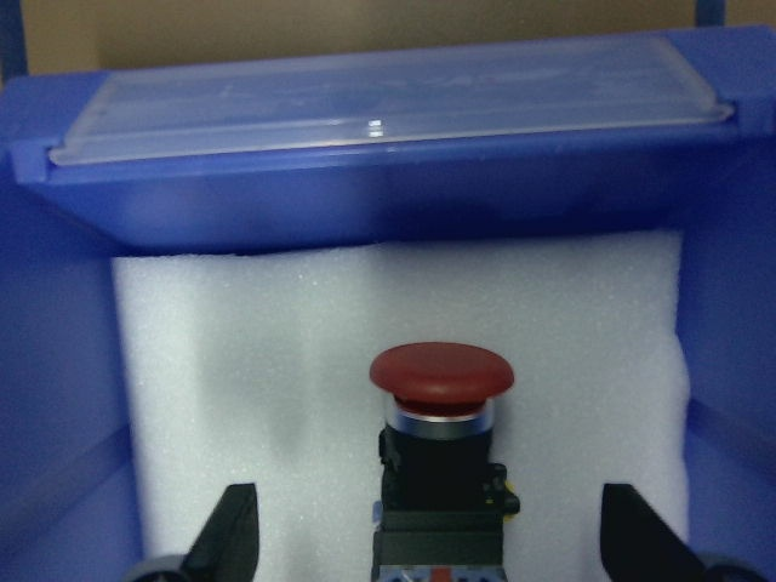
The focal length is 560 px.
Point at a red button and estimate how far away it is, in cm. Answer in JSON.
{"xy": [443, 378], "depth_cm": 14.1}
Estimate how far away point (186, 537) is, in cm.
17.9
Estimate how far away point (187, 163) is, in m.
0.131
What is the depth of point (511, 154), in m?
0.131
